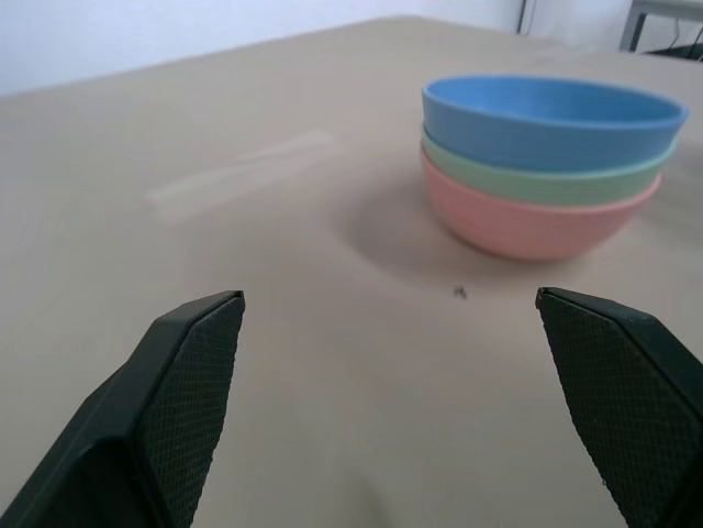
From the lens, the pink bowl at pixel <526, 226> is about 0.222m away.
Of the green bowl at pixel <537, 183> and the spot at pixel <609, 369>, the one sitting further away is the green bowl at pixel <537, 183>.
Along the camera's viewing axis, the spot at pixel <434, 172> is 0.245m out.
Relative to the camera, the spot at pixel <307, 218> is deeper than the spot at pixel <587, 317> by 0.216m.
